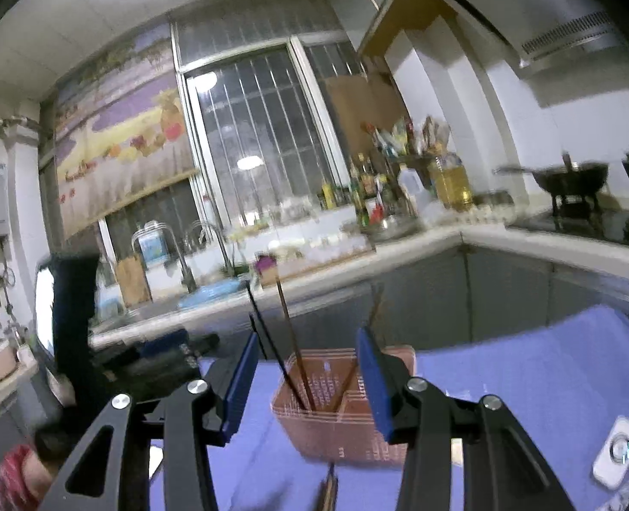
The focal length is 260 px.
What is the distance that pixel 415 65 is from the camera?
101.2 centimetres

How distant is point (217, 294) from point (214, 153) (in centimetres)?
90.9

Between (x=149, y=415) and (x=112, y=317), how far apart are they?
146.2 centimetres

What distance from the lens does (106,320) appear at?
1023mm

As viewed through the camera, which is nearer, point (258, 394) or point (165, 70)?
point (258, 394)

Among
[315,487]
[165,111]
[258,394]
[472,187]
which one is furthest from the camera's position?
[165,111]

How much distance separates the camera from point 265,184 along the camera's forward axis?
1459mm

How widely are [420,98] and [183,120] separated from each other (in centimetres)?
127.1

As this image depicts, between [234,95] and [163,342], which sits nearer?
[163,342]

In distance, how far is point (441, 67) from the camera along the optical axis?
3.178ft

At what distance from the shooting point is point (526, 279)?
1.792 ft

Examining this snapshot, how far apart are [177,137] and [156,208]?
0.416m

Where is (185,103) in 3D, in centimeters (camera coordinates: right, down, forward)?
(-72.3, -88.0, 120.1)

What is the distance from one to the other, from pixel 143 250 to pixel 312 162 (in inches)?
42.12

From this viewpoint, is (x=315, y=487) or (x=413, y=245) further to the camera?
(x=413, y=245)

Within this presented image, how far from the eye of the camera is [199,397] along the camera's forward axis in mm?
66

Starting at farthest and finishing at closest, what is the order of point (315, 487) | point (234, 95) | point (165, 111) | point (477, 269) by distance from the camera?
point (234, 95)
point (165, 111)
point (477, 269)
point (315, 487)

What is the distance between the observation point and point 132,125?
45.15 inches

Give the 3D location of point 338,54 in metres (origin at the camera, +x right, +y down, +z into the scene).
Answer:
(0.170, -1.356, 1.401)

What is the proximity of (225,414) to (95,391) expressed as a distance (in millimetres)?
99

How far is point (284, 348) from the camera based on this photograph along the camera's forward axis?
2.565ft

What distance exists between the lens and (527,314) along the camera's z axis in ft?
1.828

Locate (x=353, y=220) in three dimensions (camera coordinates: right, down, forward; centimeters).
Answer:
(19.0, -17.5, 129.1)
